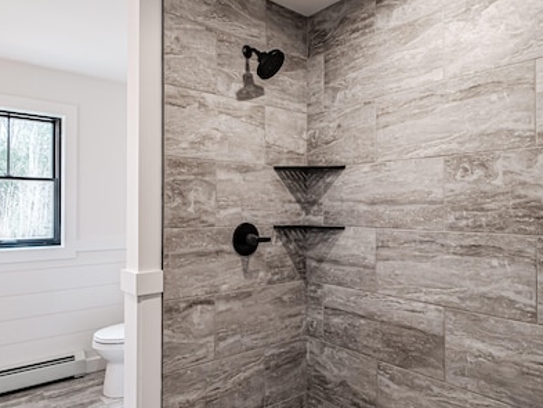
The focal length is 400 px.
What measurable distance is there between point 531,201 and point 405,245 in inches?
20.0

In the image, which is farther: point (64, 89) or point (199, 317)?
point (64, 89)

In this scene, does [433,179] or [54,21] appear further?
[54,21]

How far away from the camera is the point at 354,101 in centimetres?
213

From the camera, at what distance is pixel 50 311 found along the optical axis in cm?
302

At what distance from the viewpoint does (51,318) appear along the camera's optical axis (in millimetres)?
3025

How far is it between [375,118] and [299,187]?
534mm

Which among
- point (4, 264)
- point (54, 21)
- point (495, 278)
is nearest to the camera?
point (495, 278)

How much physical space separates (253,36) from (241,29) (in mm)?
84

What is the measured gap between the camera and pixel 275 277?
2.16m

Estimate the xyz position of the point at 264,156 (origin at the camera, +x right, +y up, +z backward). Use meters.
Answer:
(-0.05, 0.24, -2.14)

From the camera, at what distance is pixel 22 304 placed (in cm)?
289

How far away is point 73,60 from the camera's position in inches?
116

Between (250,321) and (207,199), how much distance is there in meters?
0.67

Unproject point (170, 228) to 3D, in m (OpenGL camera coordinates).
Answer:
(-0.46, -0.11, -1.77)

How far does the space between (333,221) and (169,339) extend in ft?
3.39

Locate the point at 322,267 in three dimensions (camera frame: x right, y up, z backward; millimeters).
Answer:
(267, -349, -2227)

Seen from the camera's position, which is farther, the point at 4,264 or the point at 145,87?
the point at 4,264

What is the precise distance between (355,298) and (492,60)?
1184 millimetres

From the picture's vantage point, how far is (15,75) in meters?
2.91

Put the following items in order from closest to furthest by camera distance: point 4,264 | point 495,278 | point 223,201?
point 495,278 → point 223,201 → point 4,264

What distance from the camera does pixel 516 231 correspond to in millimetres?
1617

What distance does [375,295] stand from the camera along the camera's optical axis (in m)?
2.01
